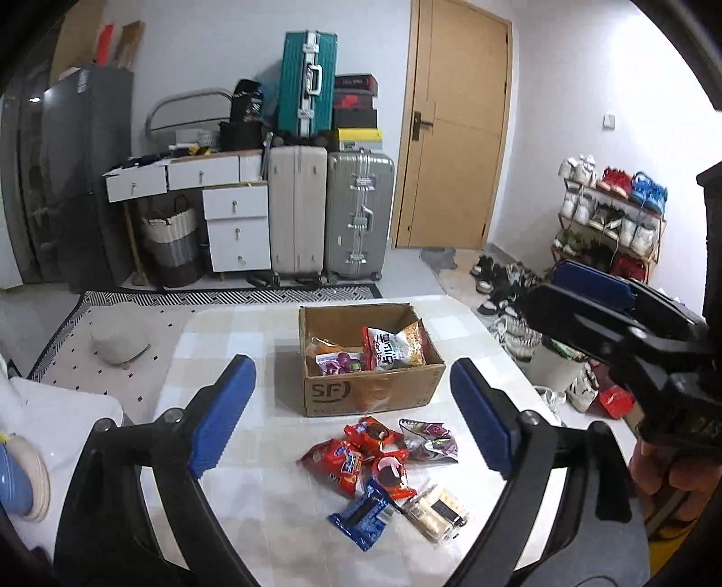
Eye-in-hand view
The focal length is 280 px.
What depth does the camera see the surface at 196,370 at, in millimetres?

Approximately 455 mm.

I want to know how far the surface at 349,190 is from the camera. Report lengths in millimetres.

Approximately 1587 mm.

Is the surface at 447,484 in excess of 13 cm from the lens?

Yes.

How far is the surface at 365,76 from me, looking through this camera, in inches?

Approximately 57.6 in.

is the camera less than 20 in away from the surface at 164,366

No.

